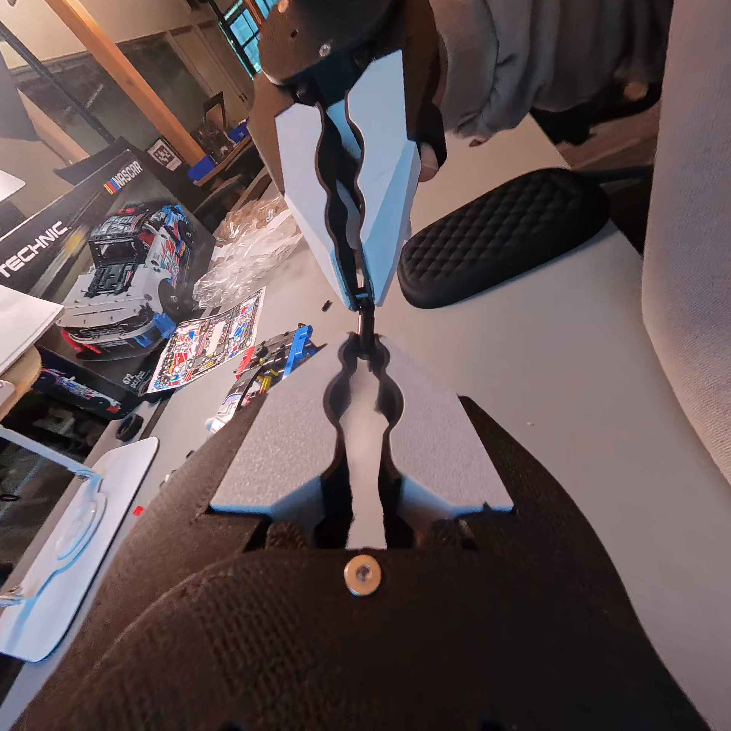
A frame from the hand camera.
- Where along the depth axis is the spot at <390, 329>, counting from the camera? (Unit: inches) Roughly is fine. Leave out the unit.
= 12
- What's the camera depth reading for the spot at <683, 334>? (Unit: inches) Roughly is fine. Leave out the unit.
= 6
- Could you tell me how far apart the spot at <390, 329> and the spot at <353, 418> really are? (Unit: inches) Roughly is fine. Leave out the unit.
= 4
- Measure the straight-line distance from the spot at <683, 334> to the spot at <199, 121>. (Unit: inches) Roughly is fine. Leave out the unit.
= 256
